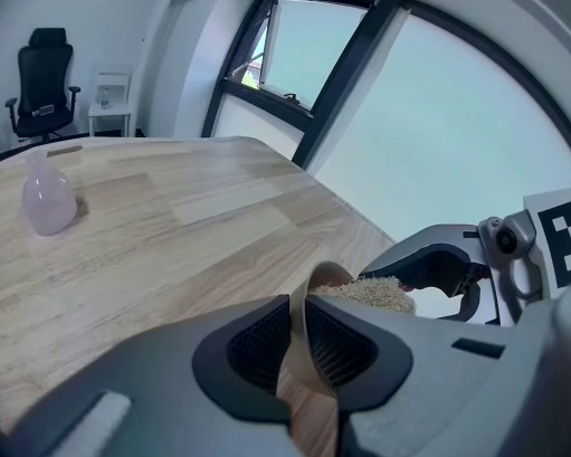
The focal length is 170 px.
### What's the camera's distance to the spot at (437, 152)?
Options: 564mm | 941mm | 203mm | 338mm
564mm

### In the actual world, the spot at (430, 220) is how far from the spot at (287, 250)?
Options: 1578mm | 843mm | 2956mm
843mm

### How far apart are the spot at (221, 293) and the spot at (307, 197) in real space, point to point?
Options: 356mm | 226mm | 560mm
356mm

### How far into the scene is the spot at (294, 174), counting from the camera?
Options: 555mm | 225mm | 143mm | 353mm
555mm

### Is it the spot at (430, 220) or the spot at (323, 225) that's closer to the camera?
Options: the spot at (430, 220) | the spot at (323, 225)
the spot at (323, 225)

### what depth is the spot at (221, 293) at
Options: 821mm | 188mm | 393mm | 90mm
188mm

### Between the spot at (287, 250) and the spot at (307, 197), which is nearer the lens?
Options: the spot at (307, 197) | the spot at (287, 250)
the spot at (287, 250)

